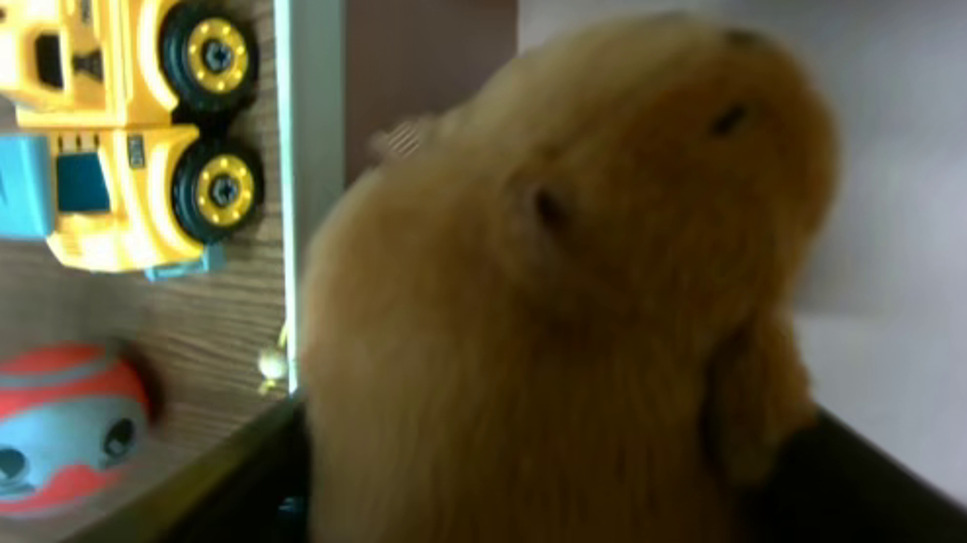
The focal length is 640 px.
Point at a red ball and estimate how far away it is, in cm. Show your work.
Location: (45, 424)
Opposite edges: (10, 362), (79, 502)
Apparent size = √((79 - 10)² + (502 - 362)²) = 156 px
Actual size ≈ 5.4 cm
Depth = focal length · actual size / apparent size = 640 · 5.4 / 156 = 22.2 cm
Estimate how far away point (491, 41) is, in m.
0.162
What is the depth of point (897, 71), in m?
0.150
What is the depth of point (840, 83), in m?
0.154
